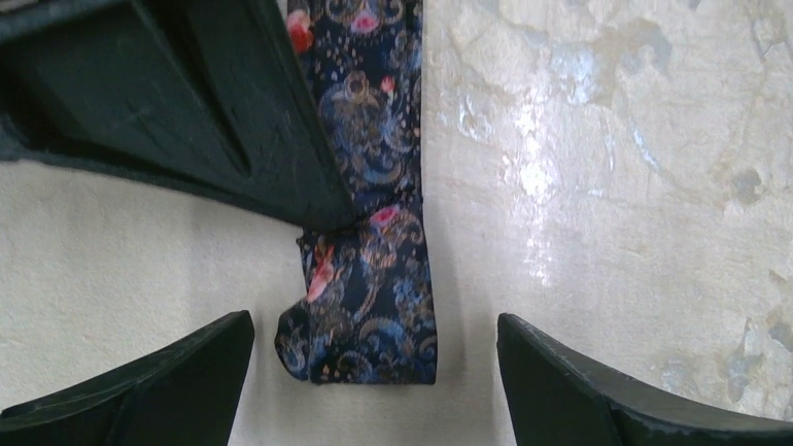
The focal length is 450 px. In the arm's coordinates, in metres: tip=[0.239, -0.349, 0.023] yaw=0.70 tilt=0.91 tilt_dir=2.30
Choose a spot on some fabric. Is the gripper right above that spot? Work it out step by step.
Fabric: pixel (357, 337)
Spot straight below the gripper: (372, 322)
Gap right in the picture ≈ -0.004 m
Gap up in the picture ≈ -0.005 m
Picture right, in the arm's axes = (cos(yaw), sin(yaw)) = (cos(0.70), sin(0.70)) = (0.765, 0.644)
Picture up, in the arm's axes = (-sin(yaw), cos(yaw)) = (-0.644, 0.765)
Move = gap right × picture right + gap up × picture up = -0.004 × (0.765, 0.644) + (-0.005) × (-0.644, 0.765) = (0.000, -0.006) m
Target = tip + move = (0.239, -0.349) + (0.000, -0.006) = (0.239, -0.355) m
Distance to move = √(0.000² + (-0.006)²) = 0.006 m
Lined up (within 0.02 m)? 0.006 < 0.02, so yes
